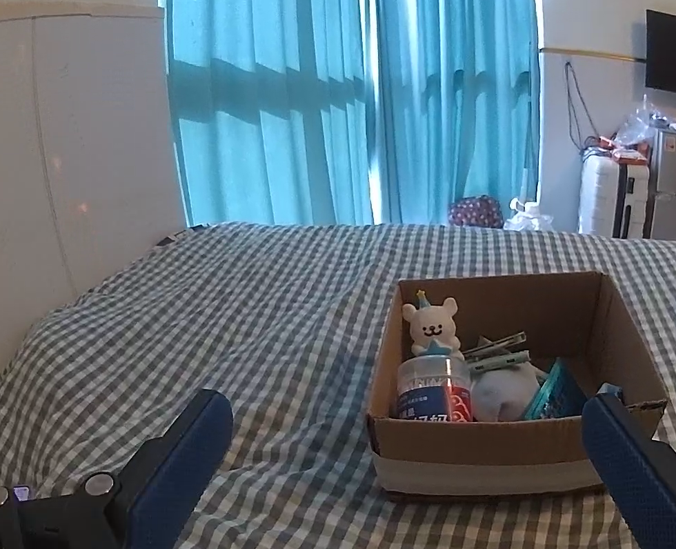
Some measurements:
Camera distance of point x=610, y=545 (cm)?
Approx. 22.3 centimetres
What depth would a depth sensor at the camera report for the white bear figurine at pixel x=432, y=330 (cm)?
Approx. 39.4 centimetres
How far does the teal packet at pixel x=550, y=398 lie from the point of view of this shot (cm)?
Approx. 32.2 centimetres
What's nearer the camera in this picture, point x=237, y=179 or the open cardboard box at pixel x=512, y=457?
The open cardboard box at pixel x=512, y=457
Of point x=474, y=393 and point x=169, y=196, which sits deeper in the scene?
Point x=169, y=196
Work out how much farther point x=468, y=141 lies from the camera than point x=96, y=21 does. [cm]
Approx. 168.5 centimetres
